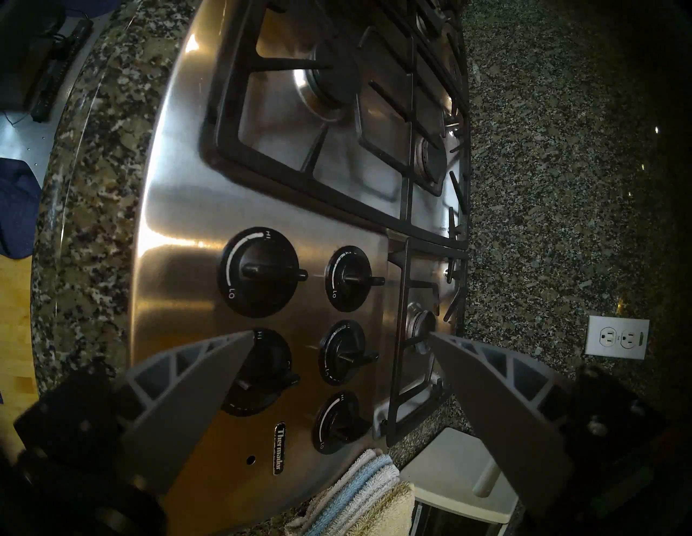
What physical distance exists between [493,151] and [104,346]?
26.55 inches

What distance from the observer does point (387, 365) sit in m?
0.325

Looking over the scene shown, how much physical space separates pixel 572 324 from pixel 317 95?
0.537 metres

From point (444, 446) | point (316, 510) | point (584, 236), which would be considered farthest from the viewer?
point (444, 446)

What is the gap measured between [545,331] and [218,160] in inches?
22.27

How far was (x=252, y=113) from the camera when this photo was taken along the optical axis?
0.661 ft

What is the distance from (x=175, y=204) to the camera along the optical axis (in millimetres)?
153

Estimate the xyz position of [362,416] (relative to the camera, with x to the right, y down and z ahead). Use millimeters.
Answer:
(24, 177, 294)

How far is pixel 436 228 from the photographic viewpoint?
1.364ft

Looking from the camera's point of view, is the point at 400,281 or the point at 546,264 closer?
the point at 400,281

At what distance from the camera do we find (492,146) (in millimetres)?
527

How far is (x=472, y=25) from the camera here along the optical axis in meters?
0.555

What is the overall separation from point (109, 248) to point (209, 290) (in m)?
0.064

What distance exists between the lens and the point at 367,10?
262 millimetres

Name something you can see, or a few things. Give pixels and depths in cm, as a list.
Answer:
- black knobs (262, 273): 18.9 cm

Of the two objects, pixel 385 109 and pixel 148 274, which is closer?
pixel 148 274

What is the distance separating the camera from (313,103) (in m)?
0.249

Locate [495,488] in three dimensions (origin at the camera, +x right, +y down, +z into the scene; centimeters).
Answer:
(23.4, 34.3, 32.5)
